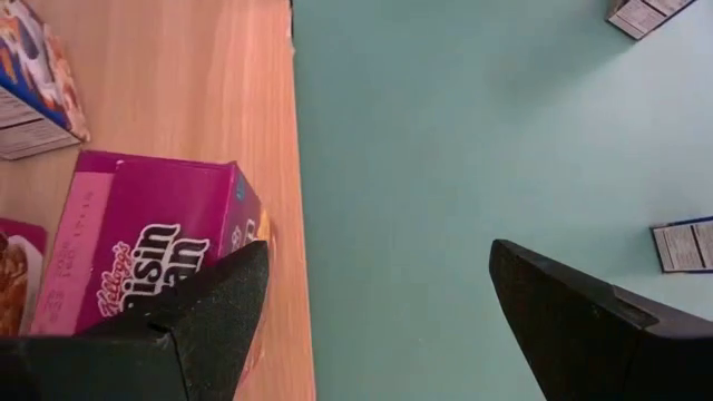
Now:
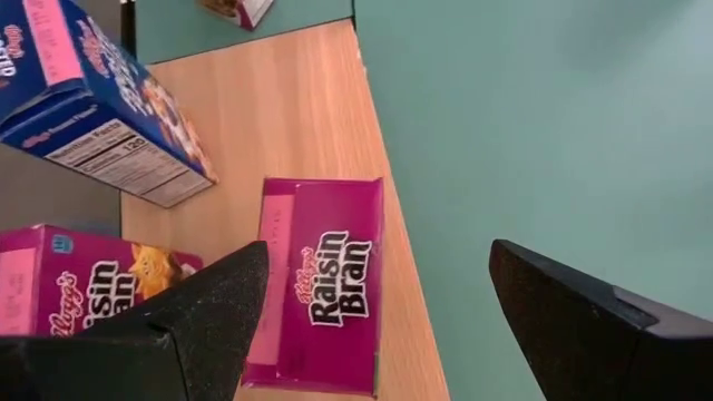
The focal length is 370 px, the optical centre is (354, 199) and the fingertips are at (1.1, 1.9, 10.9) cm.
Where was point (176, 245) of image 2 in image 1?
[10, 211]
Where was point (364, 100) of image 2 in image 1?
[285, 83]
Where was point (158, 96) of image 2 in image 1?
[11, 14]
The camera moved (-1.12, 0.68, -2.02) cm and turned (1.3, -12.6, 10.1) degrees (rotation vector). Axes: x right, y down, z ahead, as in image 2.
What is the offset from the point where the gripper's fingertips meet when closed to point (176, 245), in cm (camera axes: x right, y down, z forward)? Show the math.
In image 1: (10, 211)
Lens distortion: small
Without the rotation = (10, 211) rotated by (-1.3, 12.6, -10.1) degrees = (143, 262)
Shift in x = 143 - 176 = -33 px
Pixels from centre = 143 - 354 = -211 px
Depth = (focal length * move right - pixels from centre * move ahead) / shift = (370 * (-1.12) - (-211) * (-2.02)) / (-33) = (-414.4 - 426.22) / (-33) = -840.62 / (-33) = 25.5 cm
Right of the camera = (x - centre x) * depth / focal length = (176 - 354) * 25.5 / 370 = -12.3 cm
Down from the camera = (y - centre y) * depth / focal length = (245 - 199) * 25.5 / 370 = 3.2 cm
From the fingertips = (right, down, depth) - fingertips = (-12.3, 3.2, 25.5) - (1.1, 1.9, 10.9) = (-13.4, 1.3, 14.6) cm
Is that point where the fingertips would close? no
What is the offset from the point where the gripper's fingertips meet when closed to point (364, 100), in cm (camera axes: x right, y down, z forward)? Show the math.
In image 1: (285, 83)
Lens distortion: small
Without the rotation = (285, 83) rotated by (-1.3, 12.6, -10.1) degrees = (349, 101)
Shift in x = 349 - 364 = -15 px
Pixels from centre = 349 - 354 = -5 px
Depth = (focal length * move right - pixels from centre * move ahead) / shift = (370 * (-1.12) - (-5) * (-2.02)) / (-15) = (-414.4 - 10.1) / (-15) = -424.5 / (-15) = 28.3 cm
Right of the camera = (x - centre x) * depth / focal length = (364 - 354) * 28.3 / 370 = 0.8 cm
Down from the camera = (y - centre y) * depth / focal length = (100 - 199) * 28.3 / 370 = -7.6 cm
From the fingertips = (right, down, depth) - fingertips = (0.8, -7.6, 28.3) - (1.1, 1.9, 10.9) = (-0.3, -9.5, 17.4) cm
Is that point where the fingertips would close? no
